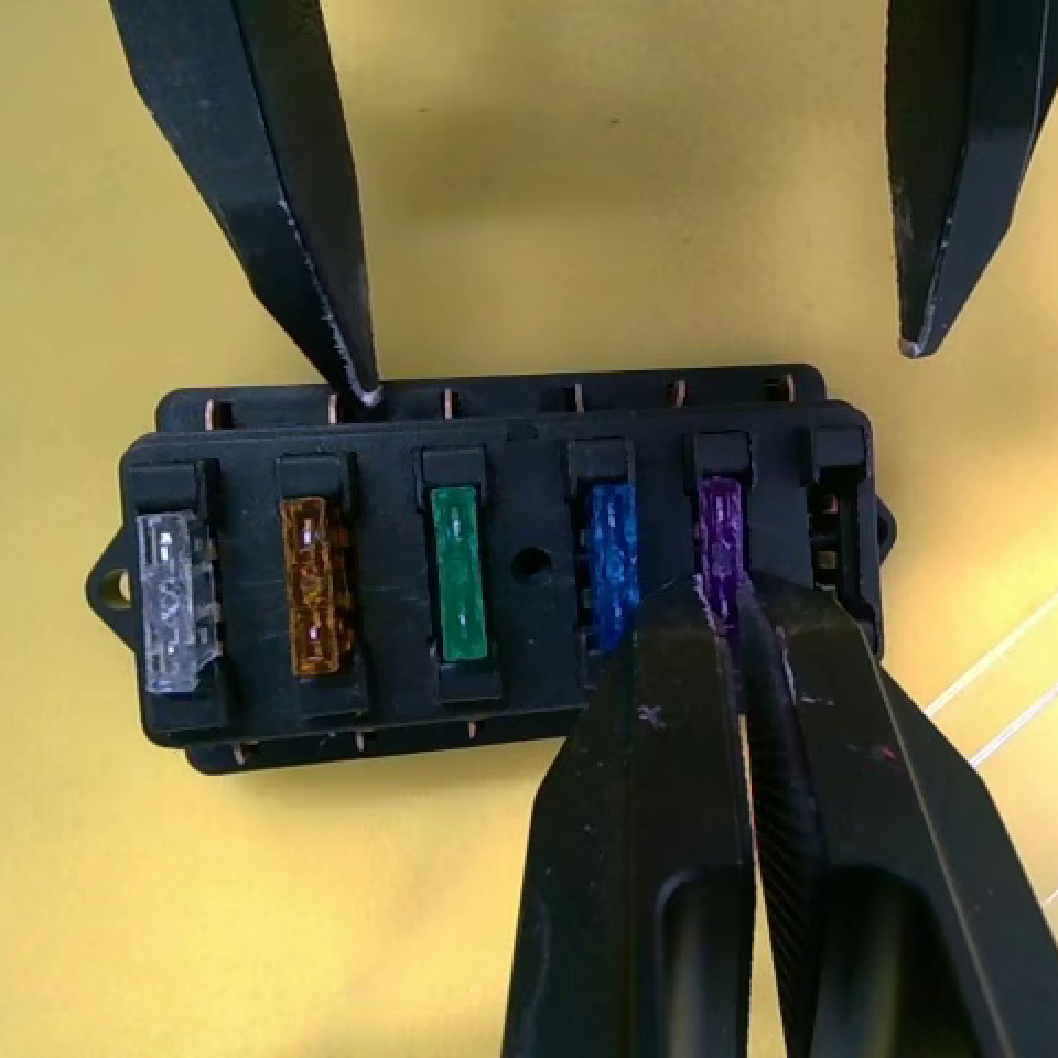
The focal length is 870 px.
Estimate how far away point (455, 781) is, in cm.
12.4
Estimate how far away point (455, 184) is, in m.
0.127
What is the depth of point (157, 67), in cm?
8.3
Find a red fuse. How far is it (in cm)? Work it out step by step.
Pixel: (316, 534)
Opposite edges: (311, 496), (324, 672)
Apparent span = sqrt((324 - 311)^2 + (672 - 496)^2) = 176 px
Physical span: about 2.0 cm
Depth = focal length * physical span / apparent span = 870 * 2.0 / 176 = 9.9 cm
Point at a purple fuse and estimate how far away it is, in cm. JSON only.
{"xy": [721, 494], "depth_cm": 10.4}
